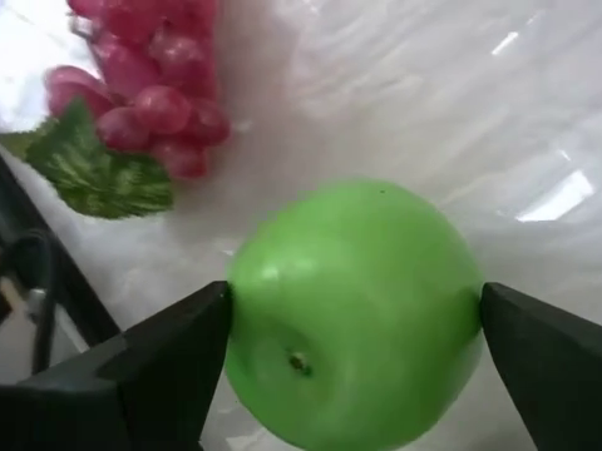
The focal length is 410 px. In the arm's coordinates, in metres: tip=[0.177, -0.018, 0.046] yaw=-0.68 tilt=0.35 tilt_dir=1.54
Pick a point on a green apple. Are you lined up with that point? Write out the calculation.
Green apple: at (353, 312)
Going straight down, the gripper lands at: (358, 299)
Error right in the picture ≈ 0.002 m
Error up in the picture ≈ 0.001 m
Picture right, in the arm's axes = (cos(yaw), sin(yaw)) = (cos(-0.68), sin(-0.68)) = (0.778, -0.629)
Picture up, in the arm's axes = (-sin(yaw), cos(yaw)) = (0.629, 0.778)
Move = error right * picture right + error up * picture up = 0.002 * (0.778, -0.629) + 0.001 * (0.629, 0.778) = (0.002, 0.000) m
Target = tip + move = (0.177, -0.018) + (0.002, 0.000) = (0.179, -0.018) m
Length of the move = sqrt(0.002^2 + 0.000^2) = 0.002 m
Lined up (within 0.02 m)? 0.002 < 0.02, so yes
